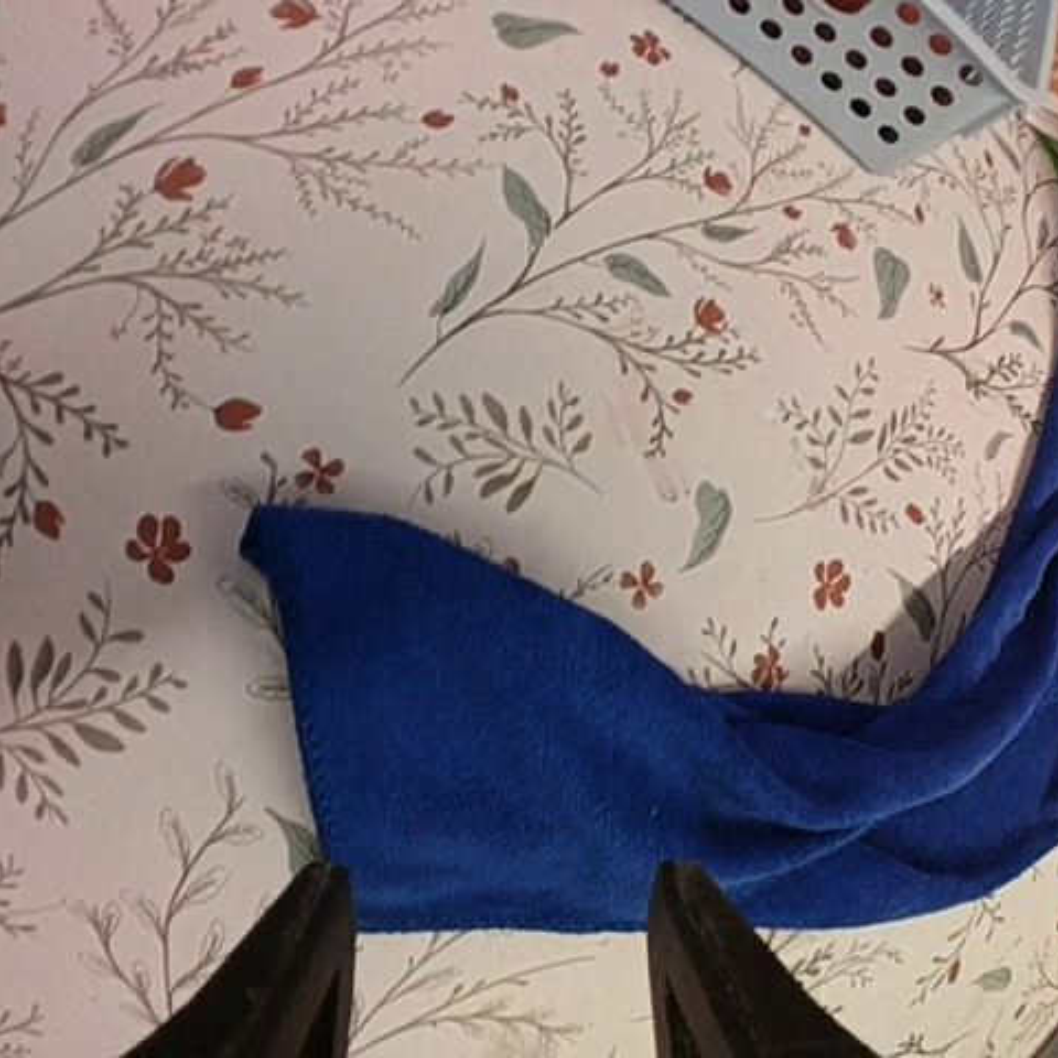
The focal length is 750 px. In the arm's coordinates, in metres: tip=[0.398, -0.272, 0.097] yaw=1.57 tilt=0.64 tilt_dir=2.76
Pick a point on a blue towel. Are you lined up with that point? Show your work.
Blue towel: at (510, 765)
Where the gripper would land if it went straight down: (413, 784)
Gap right in the image ≈ 0.022 m
Gap up in the image ≈ 0.005 m
Image right, in the arm's axes = (cos(yaw), sin(yaw)) = (cos(1.57), sin(1.57)) = (0.001, 1.000)
Image up, in the arm's axes = (-sin(yaw), cos(yaw)) = (-1.000, 0.001)
Move = gap right × image right + gap up × image up = 0.022 × (0.001, 1.000) + 0.005 × (-1.000, 0.001) = (-0.005, 0.022) m
Target = tip + move = (0.398, -0.272) + (-0.005, 0.022) = (0.393, -0.250) m
Distance to move = √((-0.005)² + 0.022²) = 0.023 m
Lined up (within 0.02 m)? 0.023 ≥ 0.02, so no
